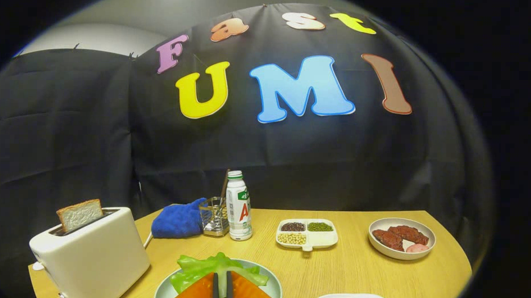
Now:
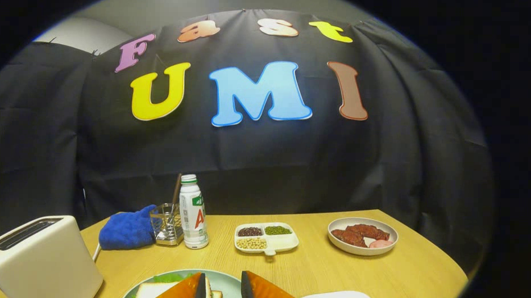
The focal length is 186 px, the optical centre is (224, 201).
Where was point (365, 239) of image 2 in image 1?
[404, 242]
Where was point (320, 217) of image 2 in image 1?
[365, 215]
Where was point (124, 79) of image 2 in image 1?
[168, 80]
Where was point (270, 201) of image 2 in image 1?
[318, 197]
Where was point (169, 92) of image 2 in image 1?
[213, 91]
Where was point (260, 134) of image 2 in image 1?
[305, 130]
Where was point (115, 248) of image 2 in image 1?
[165, 237]
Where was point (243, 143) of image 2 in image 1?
[289, 139]
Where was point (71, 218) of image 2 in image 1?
[126, 209]
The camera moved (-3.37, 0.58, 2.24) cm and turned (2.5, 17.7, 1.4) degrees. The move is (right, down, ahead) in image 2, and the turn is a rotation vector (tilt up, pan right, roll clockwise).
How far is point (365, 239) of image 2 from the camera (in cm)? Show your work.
Same point in image 1: (404, 242)
Lens distortion: too large to triangulate
Estimated depth ≈ 36.1 cm
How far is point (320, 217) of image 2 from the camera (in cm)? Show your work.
Same point in image 1: (365, 215)
Lens distortion: too large to triangulate
Estimated depth ≈ 59.6 cm
